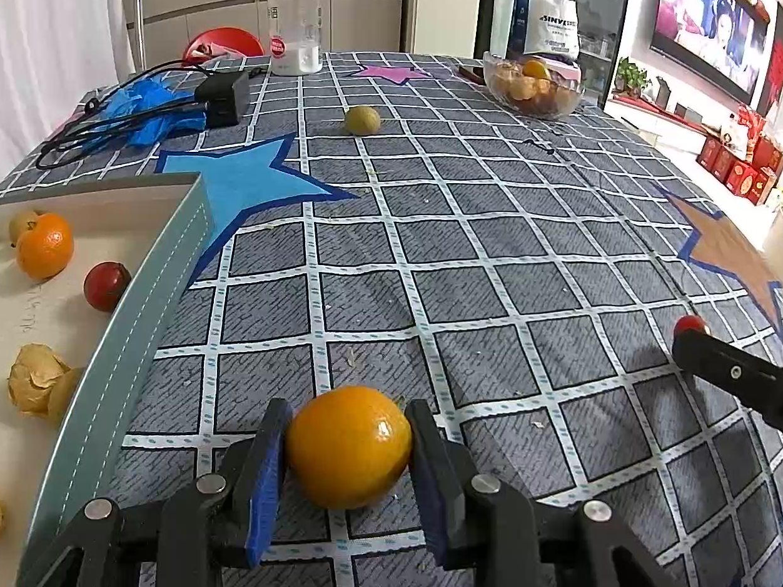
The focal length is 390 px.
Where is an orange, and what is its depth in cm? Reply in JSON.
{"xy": [351, 437], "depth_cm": 9.3}
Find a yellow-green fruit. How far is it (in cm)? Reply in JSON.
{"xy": [361, 119], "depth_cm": 26.6}
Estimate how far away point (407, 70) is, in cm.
44.0
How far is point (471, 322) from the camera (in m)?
0.16
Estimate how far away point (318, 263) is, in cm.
17.7
